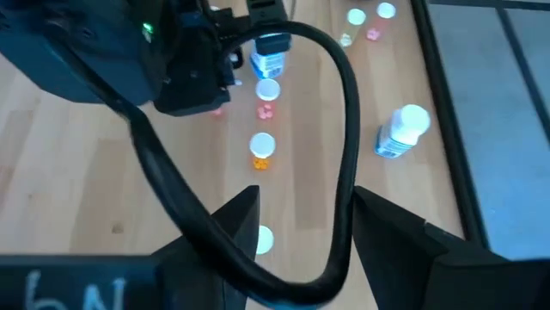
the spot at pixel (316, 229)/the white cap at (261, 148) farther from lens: the spot at pixel (316, 229)
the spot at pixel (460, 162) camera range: 41.7 cm
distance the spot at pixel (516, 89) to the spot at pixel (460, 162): 163.3 cm
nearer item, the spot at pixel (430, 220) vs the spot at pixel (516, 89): the spot at pixel (430, 220)
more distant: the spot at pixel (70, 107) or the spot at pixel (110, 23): the spot at pixel (70, 107)
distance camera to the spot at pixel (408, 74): 48.3 cm
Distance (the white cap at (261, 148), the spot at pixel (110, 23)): 20.5 cm
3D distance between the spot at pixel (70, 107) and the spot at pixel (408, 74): 55.0 cm
